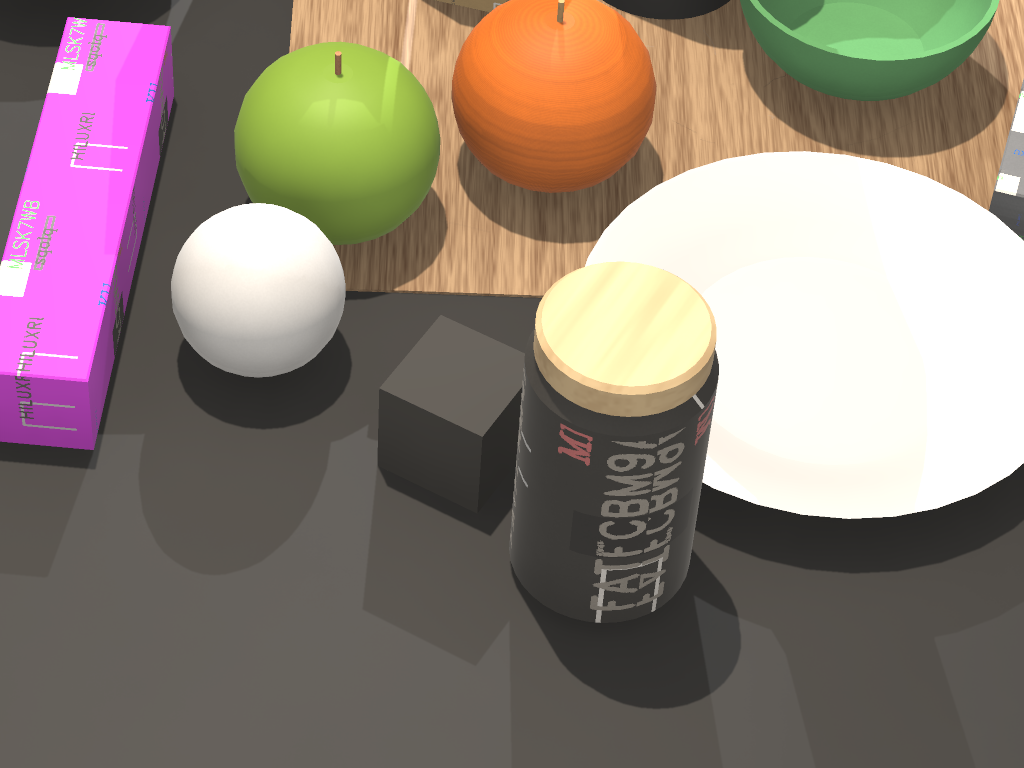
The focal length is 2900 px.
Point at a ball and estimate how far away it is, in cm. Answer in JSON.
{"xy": [258, 290], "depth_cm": 107.6}
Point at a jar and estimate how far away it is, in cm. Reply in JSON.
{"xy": [612, 441], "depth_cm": 97.2}
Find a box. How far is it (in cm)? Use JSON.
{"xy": [80, 229], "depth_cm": 111.7}
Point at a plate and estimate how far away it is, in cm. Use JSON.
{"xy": [844, 329], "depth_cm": 115.0}
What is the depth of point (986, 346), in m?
1.14
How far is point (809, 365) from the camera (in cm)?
113.6
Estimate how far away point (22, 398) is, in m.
1.08
